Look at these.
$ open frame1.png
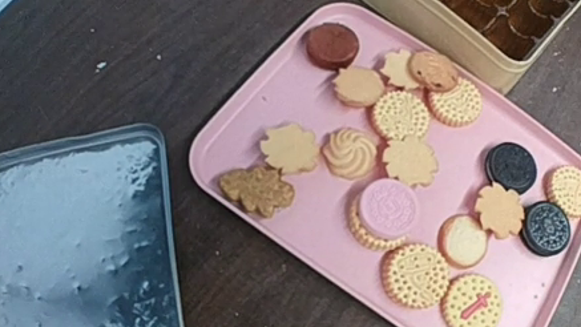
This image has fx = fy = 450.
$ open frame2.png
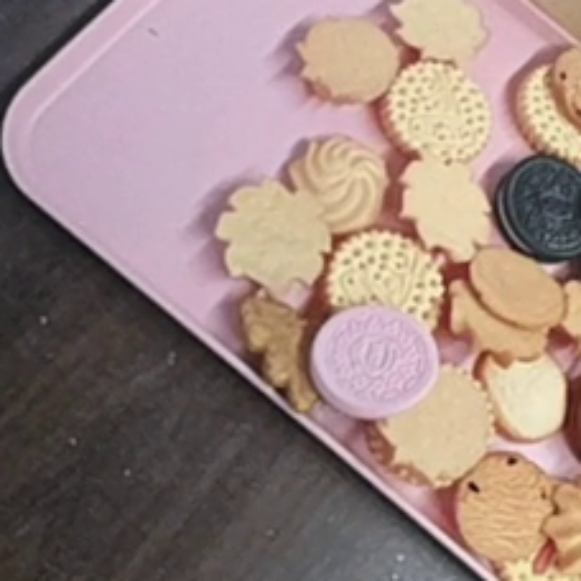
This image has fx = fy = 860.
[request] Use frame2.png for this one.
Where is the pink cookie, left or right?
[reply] Right
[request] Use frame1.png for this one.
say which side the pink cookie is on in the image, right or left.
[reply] Right
